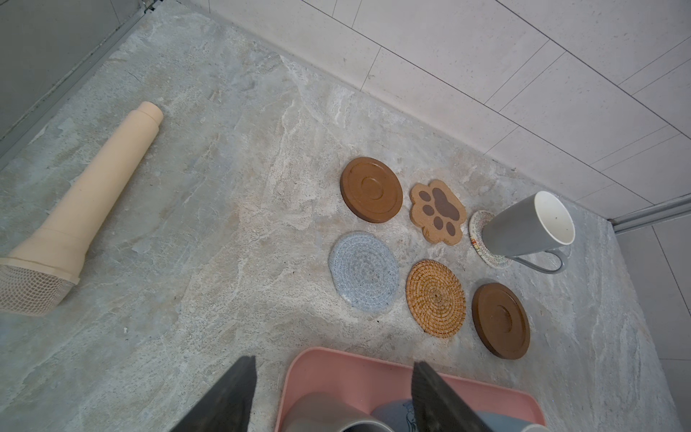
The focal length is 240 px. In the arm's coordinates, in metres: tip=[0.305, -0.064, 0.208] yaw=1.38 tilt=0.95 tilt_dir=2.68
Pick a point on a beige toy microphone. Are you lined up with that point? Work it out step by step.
Beige toy microphone: at (80, 216)
Going straight down, the gripper lands at: (267, 359)
Offset right in the picture ≈ -0.188 m
Offset up in the picture ≈ 0.118 m
Picture right, in the arm's axes = (cos(yaw), sin(yaw)) = (cos(1.38), sin(1.38)) = (0.190, 0.982)
Picture up, in the arm's axes = (-sin(yaw), cos(yaw)) = (-0.982, 0.190)
Move = offset right × picture right + offset up × picture up = -0.188 × (0.190, 0.982) + 0.118 × (-0.982, 0.190) = (-0.152, -0.162) m
New position = tip + move = (0.305, -0.064) + (-0.152, -0.162) = (0.153, -0.226) m
Length of the move = √((-0.152)² + (-0.162)²) = 0.222 m
Lined up (within 0.02 m)? 0.222 ≥ 0.02, so no
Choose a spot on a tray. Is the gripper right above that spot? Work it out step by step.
Tray: at (365, 381)
Going straight down, the gripper lands at: (267, 359)
Offset right in the picture ≈ 0.118 m
Offset up in the picture ≈ -0.025 m
Picture right, in the arm's axes = (cos(yaw), sin(yaw)) = (cos(1.38), sin(1.38)) = (0.190, 0.982)
Picture up, in the arm's axes = (-sin(yaw), cos(yaw)) = (-0.982, 0.190)
Move = offset right × picture right + offset up × picture up = 0.118 × (0.190, 0.982) + (-0.025) × (-0.982, 0.190) = (0.047, 0.111) m
New position = tip + move = (0.305, -0.064) + (0.047, 0.111) = (0.352, 0.047) m
Length of the move = √(0.047² + 0.111²) = 0.121 m
Lined up (within 0.02 m)? 0.121 ≥ 0.02, so no
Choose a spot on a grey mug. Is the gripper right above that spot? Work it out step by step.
Grey mug: at (533, 227)
Going straight down, the gripper lands at: (267, 359)
Offset right in the picture ≈ 0.356 m
Offset up in the picture ≈ 0.157 m
Picture right, in the arm's axes = (cos(yaw), sin(yaw)) = (cos(1.38), sin(1.38)) = (0.190, 0.982)
Picture up, in the arm's axes = (-sin(yaw), cos(yaw)) = (-0.982, 0.190)
Move = offset right × picture right + offset up × picture up = 0.356 × (0.190, 0.982) + 0.157 × (-0.982, 0.190) = (-0.087, 0.379) m
New position = tip + move = (0.305, -0.064) + (-0.087, 0.379) = (0.218, 0.315) m
Length of the move = √((-0.087)² + 0.379²) = 0.389 m
Lined up (within 0.02 m)? 0.389 ≥ 0.02, so no
